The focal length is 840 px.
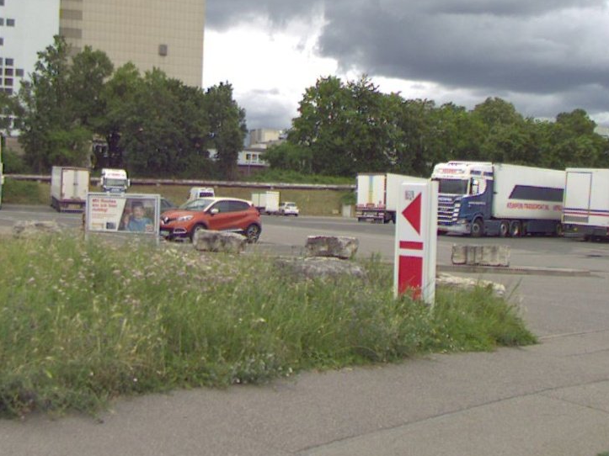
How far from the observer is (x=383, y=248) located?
1004 centimetres

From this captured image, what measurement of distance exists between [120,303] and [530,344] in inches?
178

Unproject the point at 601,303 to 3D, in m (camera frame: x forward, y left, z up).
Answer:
(14.04, -4.59, -1.13)

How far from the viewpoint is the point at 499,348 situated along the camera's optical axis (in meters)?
8.21

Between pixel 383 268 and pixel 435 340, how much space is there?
2.24m

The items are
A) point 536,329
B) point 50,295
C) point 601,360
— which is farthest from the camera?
point 536,329

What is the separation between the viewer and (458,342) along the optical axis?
26.5 feet

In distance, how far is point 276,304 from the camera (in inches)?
267

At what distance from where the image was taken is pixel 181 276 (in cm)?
705

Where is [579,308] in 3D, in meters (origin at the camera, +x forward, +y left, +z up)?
(12.94, -3.91, -1.12)

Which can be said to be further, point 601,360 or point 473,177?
point 473,177

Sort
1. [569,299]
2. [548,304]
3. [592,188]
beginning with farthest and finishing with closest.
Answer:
[592,188], [569,299], [548,304]

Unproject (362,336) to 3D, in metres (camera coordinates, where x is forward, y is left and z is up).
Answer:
(7.09, -0.46, -0.87)

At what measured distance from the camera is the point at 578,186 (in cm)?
5009

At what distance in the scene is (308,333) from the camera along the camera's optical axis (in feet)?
22.4

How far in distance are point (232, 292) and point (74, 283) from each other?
1.38m

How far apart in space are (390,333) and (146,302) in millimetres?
2064

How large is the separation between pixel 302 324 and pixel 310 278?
4.05ft

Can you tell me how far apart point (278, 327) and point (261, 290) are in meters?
0.86

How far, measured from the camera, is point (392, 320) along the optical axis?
7.33 meters

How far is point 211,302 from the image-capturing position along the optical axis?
6469 millimetres

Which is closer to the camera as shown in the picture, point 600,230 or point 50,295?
point 50,295

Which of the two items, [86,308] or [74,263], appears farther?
[74,263]
